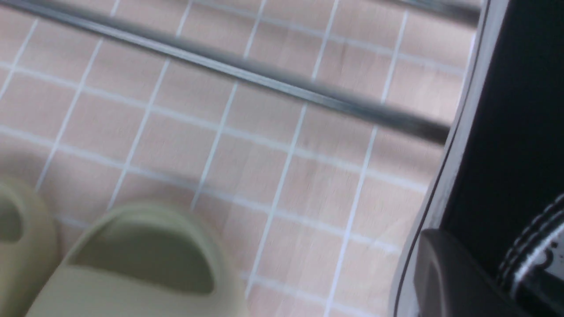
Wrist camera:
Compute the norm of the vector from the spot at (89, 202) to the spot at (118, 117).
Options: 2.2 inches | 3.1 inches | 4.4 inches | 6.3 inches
2.2 inches
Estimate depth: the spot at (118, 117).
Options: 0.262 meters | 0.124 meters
0.262 meters
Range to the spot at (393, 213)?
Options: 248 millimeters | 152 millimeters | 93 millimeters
248 millimeters
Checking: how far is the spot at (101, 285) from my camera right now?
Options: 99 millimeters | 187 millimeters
187 millimeters
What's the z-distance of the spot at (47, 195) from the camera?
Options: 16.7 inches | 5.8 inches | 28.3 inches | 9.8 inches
9.8 inches
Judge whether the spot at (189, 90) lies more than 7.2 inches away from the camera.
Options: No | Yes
Yes
